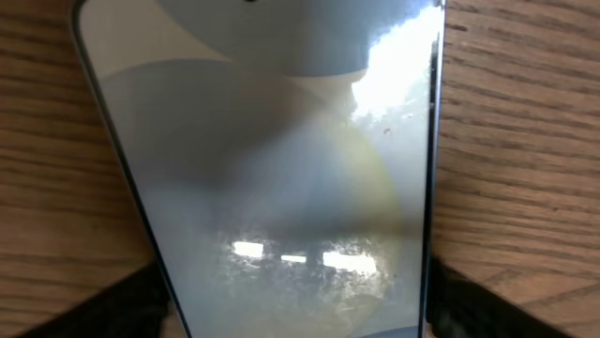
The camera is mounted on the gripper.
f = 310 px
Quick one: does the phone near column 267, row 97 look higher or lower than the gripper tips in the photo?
Higher
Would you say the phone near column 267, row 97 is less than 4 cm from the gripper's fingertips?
No
